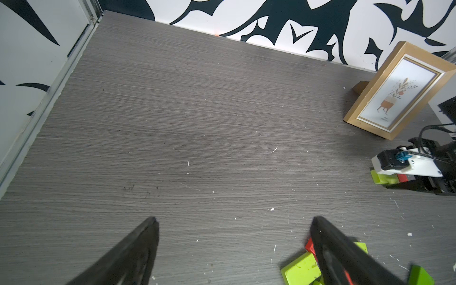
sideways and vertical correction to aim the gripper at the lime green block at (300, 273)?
106 mm right and 204 mm down

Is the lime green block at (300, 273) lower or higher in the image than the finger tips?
lower

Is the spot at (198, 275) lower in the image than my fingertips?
yes

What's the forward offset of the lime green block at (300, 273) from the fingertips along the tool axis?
approximately 69 mm

